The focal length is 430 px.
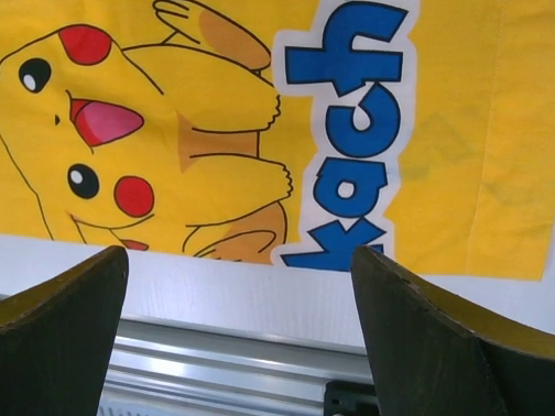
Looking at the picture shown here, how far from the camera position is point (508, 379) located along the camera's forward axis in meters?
0.07

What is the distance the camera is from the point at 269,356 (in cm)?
37.9

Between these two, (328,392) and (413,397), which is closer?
(413,397)

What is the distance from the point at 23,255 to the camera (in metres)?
0.38

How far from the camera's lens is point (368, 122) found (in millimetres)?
266

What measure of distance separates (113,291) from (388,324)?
0.264 ft

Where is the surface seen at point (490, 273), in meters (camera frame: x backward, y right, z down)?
(-0.300, 0.143, 0.044)

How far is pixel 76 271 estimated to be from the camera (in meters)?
0.11

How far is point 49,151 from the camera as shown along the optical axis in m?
0.32

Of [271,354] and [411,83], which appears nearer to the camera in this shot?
[411,83]

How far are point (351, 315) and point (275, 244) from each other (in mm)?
83

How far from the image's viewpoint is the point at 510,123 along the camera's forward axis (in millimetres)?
252

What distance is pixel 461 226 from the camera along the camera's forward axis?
287mm

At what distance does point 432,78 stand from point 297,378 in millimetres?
271

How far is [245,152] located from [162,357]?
0.23 meters

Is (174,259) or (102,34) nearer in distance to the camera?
(102,34)

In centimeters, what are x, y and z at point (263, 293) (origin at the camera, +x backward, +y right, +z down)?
(-34.7, -1.2, 6.8)
